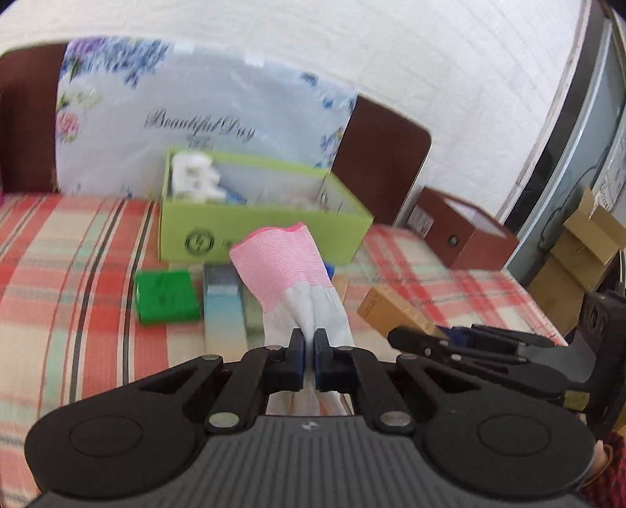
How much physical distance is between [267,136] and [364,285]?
27.9 cm

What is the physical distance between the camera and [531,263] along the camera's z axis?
121.7cm

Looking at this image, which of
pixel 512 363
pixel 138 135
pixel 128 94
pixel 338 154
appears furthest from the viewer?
pixel 338 154

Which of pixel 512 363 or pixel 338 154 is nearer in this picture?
pixel 512 363

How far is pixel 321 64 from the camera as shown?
397 mm

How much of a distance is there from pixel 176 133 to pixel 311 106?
0.216 meters

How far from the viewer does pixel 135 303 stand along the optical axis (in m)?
0.261

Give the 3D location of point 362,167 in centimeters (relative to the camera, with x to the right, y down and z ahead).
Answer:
(10.3, -18.7, 53.1)

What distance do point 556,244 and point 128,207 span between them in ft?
5.496

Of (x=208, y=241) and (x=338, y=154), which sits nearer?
(x=208, y=241)

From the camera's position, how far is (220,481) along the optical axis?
0.131 feet

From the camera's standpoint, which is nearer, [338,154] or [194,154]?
[194,154]

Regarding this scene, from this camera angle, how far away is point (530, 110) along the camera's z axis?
1.935 feet

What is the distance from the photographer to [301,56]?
37.8 centimetres

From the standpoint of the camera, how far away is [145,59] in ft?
0.920

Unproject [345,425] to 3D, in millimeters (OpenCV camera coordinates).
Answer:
(8, 37, 58)

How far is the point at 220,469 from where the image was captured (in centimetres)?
4.3

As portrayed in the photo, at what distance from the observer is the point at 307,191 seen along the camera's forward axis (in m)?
0.508

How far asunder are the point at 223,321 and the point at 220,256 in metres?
0.104

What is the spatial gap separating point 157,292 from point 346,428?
25.9cm

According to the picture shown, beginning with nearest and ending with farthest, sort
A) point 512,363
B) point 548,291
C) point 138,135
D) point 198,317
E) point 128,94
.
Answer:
point 512,363, point 198,317, point 128,94, point 138,135, point 548,291

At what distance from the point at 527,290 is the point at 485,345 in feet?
4.827

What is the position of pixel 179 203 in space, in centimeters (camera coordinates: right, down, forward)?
(-13.4, -6.3, 27.5)
